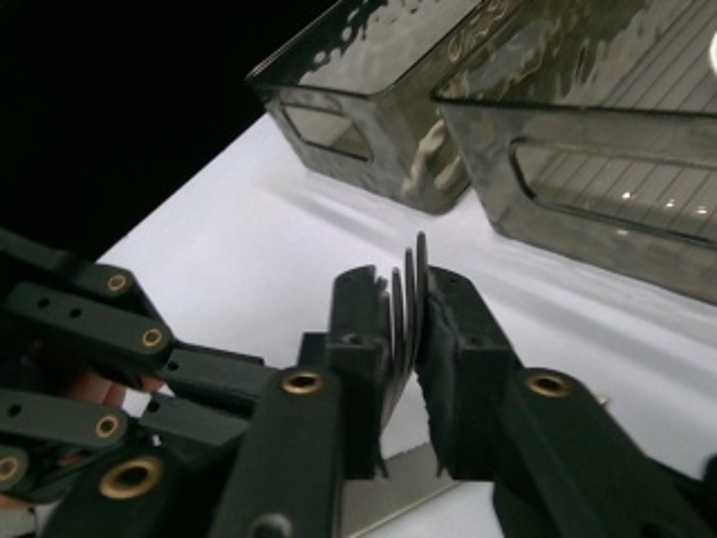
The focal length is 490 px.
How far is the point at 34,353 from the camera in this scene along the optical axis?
15.1 centimetres

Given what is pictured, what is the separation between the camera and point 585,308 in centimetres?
18.4

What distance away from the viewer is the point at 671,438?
14.4 cm

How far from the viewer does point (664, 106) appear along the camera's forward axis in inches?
9.13

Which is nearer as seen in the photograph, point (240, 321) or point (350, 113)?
point (350, 113)

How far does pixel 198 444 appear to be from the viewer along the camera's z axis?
114 mm

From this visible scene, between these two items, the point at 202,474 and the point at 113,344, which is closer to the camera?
the point at 202,474

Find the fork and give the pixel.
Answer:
[411,303]

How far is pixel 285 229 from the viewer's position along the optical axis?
0.330 meters

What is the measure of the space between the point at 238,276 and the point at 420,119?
6.34 inches

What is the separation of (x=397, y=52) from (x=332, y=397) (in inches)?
14.54

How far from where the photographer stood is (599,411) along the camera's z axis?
0.063 meters

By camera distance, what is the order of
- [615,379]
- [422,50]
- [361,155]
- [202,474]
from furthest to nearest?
[422,50] → [361,155] → [615,379] → [202,474]

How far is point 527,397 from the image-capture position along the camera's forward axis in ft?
0.218

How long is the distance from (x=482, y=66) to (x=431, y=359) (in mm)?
177

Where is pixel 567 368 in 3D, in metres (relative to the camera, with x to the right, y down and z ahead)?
(0.074, 0.035, 0.172)

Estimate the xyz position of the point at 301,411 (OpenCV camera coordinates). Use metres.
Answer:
(-0.007, 0.018, 0.062)

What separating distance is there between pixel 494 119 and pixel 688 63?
149 millimetres
